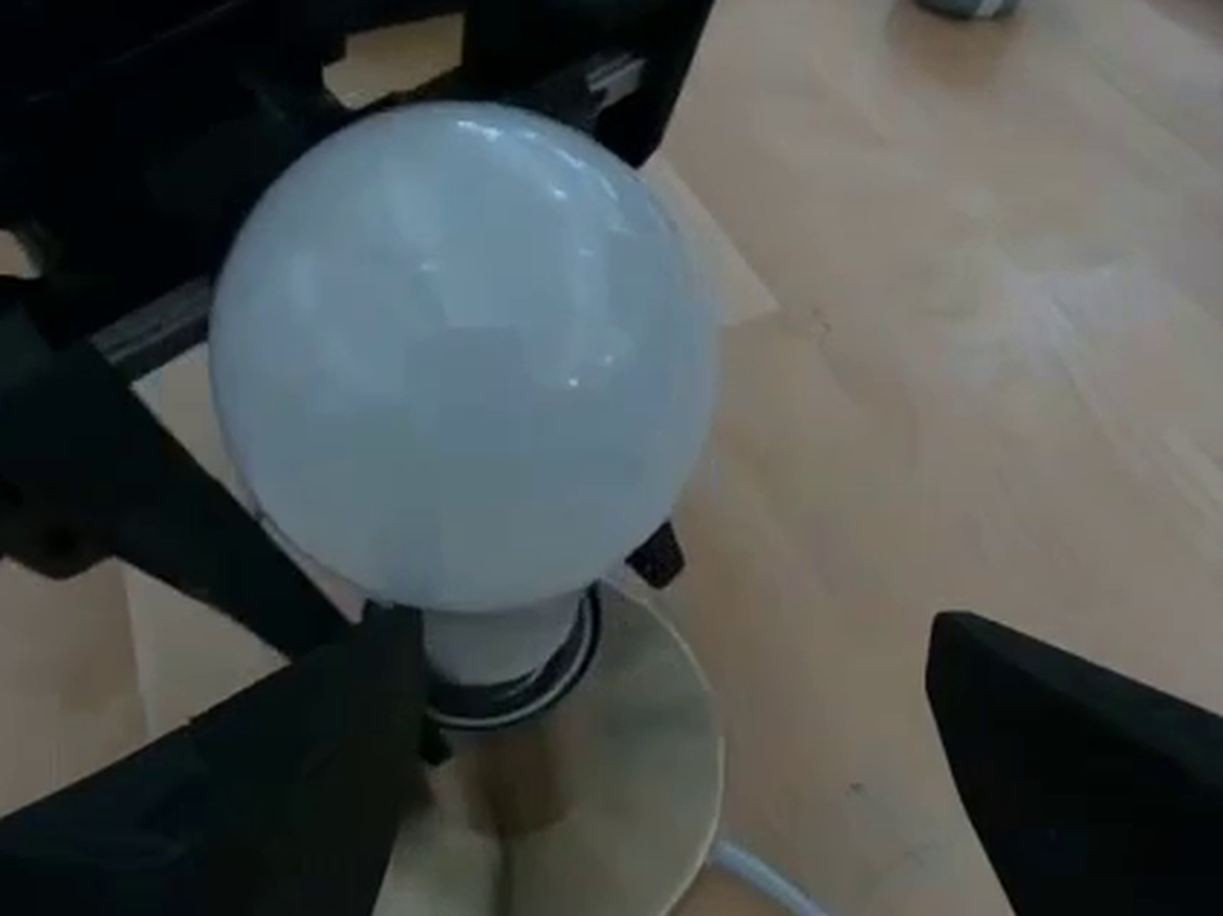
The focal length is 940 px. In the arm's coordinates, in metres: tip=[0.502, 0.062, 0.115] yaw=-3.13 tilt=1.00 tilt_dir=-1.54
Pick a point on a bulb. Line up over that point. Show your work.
Bulb: at (466, 330)
Where the gripper would land: (652, 886)
Gap right in the image ≈ -0.022 m
Gap up in the image ≈ 0.018 m
Image right, in the arm's axes = (cos(yaw), sin(yaw)) = (cos(-3.13), sin(-3.13)) = (-1.000, -0.012)
Image up, in the arm's axes = (-sin(yaw), cos(yaw)) = (0.012, -1.000)
Move = gap right * image right + gap up * image up = -0.022 * (-1.000, -0.012) + 0.018 * (0.012, -1.000) = (0.022, -0.018) m
Target = tip + move = (0.502, 0.062) + (0.022, -0.018) = (0.524, 0.044) m
Length of the move = sqrt(0.022^2 + (-0.018)^2) = 0.028 m
Lined up before the move (within 0.02 m)? 0.028 >= 0.02, so no
